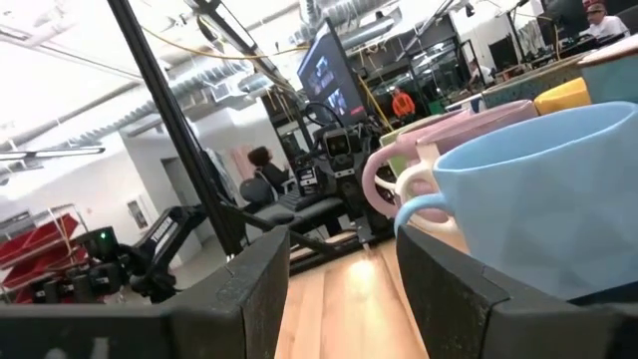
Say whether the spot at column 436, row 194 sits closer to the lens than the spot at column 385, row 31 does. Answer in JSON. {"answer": true}
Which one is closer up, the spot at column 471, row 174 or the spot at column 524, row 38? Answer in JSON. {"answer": "spot at column 471, row 174"}
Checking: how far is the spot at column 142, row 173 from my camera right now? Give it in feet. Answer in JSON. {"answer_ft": 15.7}
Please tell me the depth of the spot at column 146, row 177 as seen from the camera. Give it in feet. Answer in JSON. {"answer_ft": 15.8}
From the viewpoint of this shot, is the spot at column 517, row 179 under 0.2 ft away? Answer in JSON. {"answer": false}
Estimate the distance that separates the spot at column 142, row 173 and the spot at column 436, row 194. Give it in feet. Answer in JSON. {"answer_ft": 17.4}
